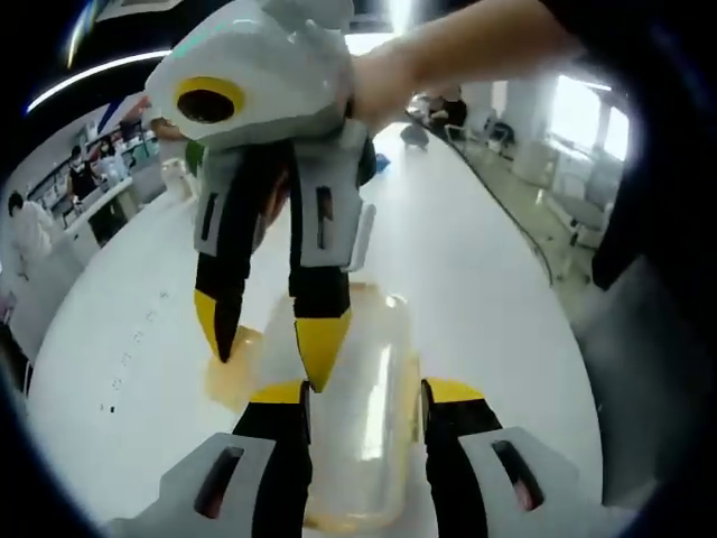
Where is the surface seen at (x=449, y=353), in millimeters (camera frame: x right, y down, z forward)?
(85, 85, 220)

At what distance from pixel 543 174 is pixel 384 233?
3453 millimetres

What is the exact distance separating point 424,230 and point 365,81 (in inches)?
12.31

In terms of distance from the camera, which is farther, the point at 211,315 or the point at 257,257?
the point at 257,257

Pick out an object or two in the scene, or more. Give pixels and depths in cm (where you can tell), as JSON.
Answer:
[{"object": "clear plastic food container", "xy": [364, 415]}, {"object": "white table", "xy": [482, 280], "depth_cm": 29.5}]

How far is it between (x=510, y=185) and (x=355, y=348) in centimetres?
332.0

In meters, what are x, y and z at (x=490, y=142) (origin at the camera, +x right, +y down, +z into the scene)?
(2.080, -2.114, 3.156)

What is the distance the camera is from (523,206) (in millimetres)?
2226

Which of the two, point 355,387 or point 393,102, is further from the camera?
point 355,387

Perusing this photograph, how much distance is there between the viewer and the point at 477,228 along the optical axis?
394 millimetres

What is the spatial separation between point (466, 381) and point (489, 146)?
4317mm

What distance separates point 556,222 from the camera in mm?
2023

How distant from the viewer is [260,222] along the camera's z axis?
126 millimetres

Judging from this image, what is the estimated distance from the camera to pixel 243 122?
0.07m

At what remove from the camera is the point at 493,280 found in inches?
11.55

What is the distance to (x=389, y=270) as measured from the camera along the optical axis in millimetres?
313

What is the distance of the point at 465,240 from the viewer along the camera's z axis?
363 mm

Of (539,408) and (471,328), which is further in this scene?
(471,328)
